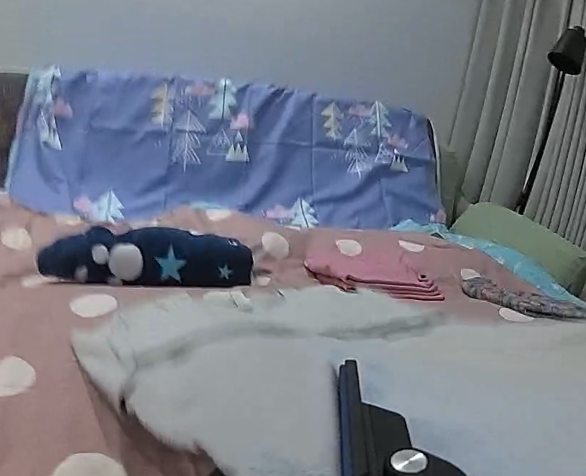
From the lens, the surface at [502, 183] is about 1.71 metres away.
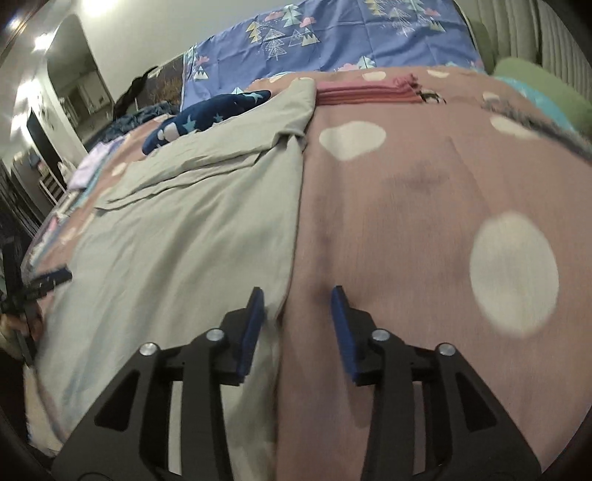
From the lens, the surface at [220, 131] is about 0.34 metres away.
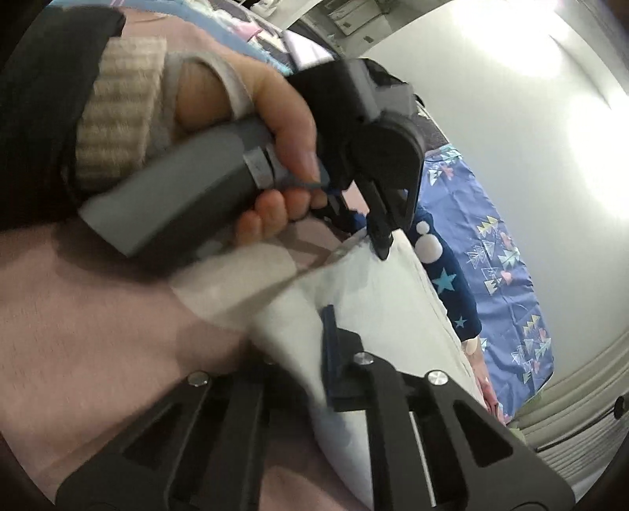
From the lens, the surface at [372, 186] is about 0.15 metres away.
